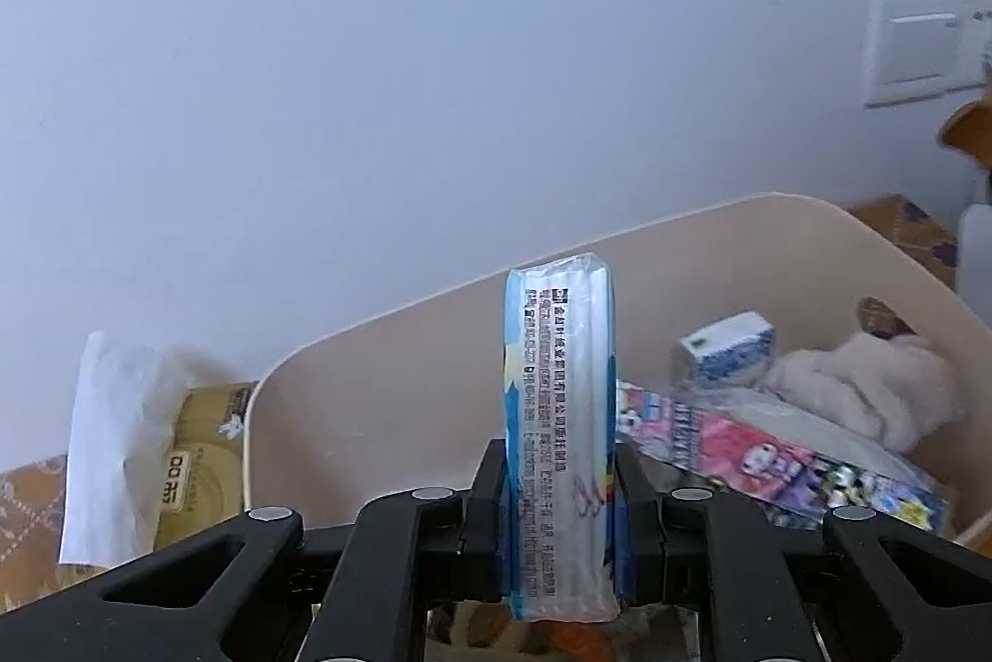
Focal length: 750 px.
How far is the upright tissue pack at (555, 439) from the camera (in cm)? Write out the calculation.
Real span ≈ 1.8 cm
Edge pixels: (505, 440), (613, 438)
Span in the image = √((613 - 505)² + (440 - 438)²) = 108 px
Depth = focal length · real span / span in the image = 750 · 1.8 / 108 = 12.5 cm
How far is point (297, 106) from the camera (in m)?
0.322
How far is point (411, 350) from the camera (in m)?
0.300
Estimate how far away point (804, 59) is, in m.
0.412
